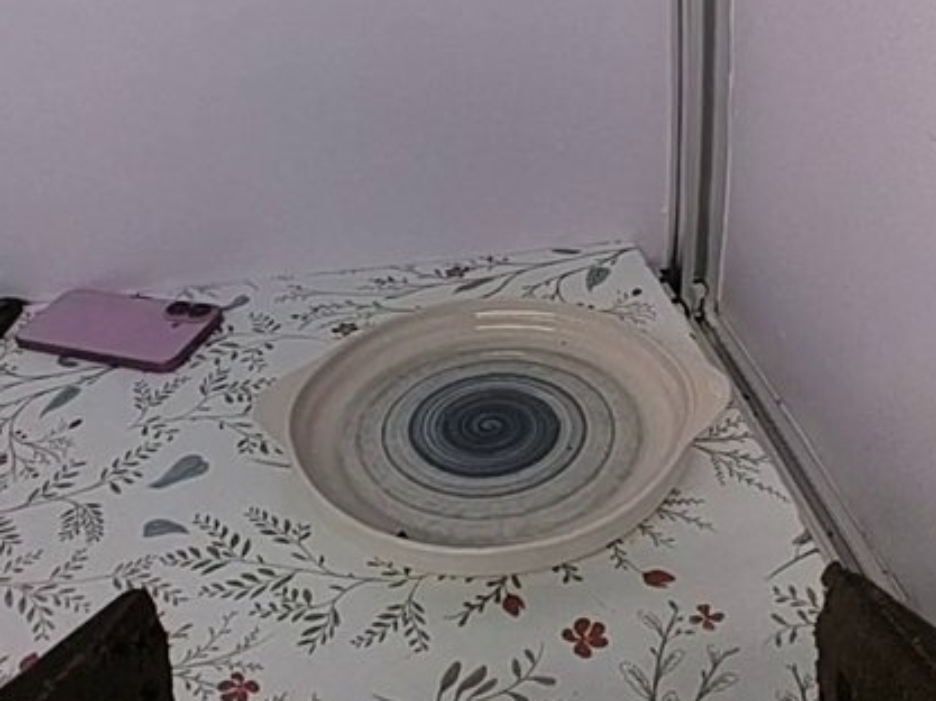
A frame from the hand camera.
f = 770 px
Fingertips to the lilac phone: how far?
~434 mm.
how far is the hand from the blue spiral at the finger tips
~255 mm.
